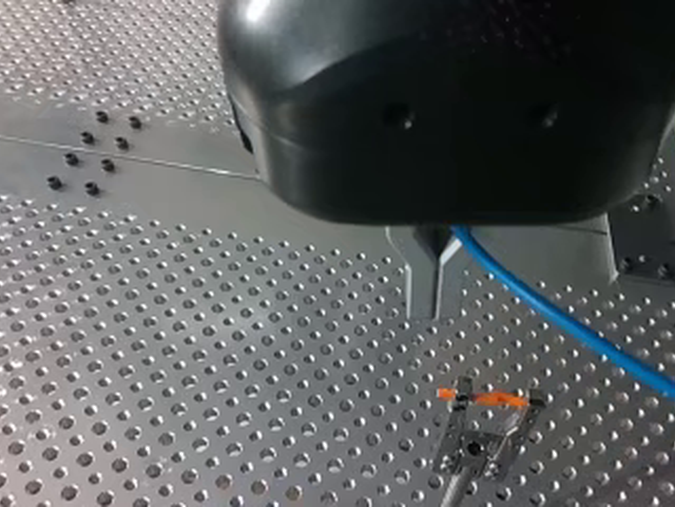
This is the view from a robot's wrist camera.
Question: Is the point at (505, 336) less than 32 cm from the camera? Answer yes or no.
Answer: No

Question: closer to camera: the point at (193, 387) or the point at (148, 233)?
Answer: The point at (193, 387)

Question: Which one is deeper in the image, the point at (207, 275) or the point at (648, 417)?
Answer: The point at (207, 275)

Question: the depth at the point at (488, 360)?
Answer: 43 cm

Question: Depth of the point at (15, 315) from the viewer?
Answer: 44 cm

Question: how far away is the point at (15, 315) from the point at (193, 387)
Answer: 13 cm

